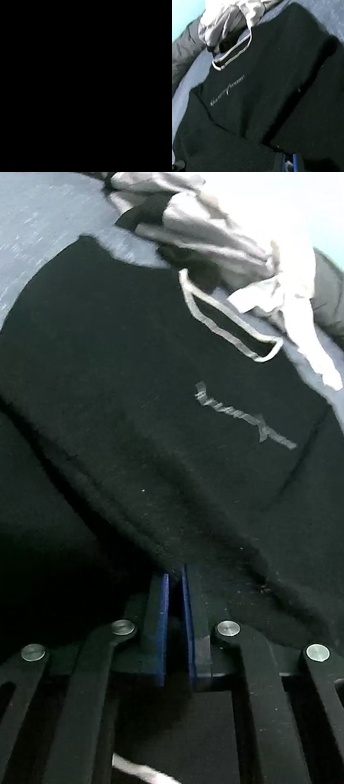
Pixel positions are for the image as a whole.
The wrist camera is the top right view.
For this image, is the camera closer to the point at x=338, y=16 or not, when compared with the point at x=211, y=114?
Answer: yep
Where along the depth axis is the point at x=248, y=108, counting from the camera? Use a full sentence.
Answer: The point at x=248, y=108 has a depth from the camera of 23.5 cm.
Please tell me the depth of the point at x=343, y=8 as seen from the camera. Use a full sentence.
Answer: The depth of the point at x=343, y=8 is 22.1 cm.
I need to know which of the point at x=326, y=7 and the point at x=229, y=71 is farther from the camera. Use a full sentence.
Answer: Seen from the camera, of the point at x=326, y=7 and the point at x=229, y=71 the further one is the point at x=229, y=71.
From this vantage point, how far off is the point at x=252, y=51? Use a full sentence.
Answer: In camera coordinates, the point at x=252, y=51 has a depth of 35.3 cm.
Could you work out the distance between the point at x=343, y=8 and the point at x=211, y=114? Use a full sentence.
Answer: Taking depth into account, the point at x=343, y=8 and the point at x=211, y=114 are 31.4 cm apart.
